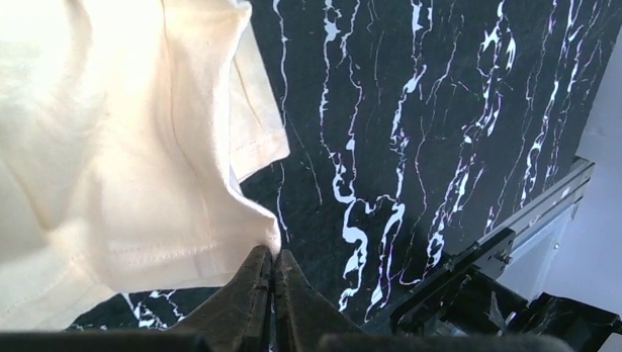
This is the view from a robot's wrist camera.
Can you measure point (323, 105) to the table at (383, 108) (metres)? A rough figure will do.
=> 0.05 metres
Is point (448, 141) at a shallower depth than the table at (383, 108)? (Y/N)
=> N
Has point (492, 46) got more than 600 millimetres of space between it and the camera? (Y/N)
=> N
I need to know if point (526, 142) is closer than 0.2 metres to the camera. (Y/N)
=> N
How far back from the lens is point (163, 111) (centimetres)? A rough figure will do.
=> 17 centimetres
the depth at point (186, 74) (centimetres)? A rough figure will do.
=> 16 centimetres
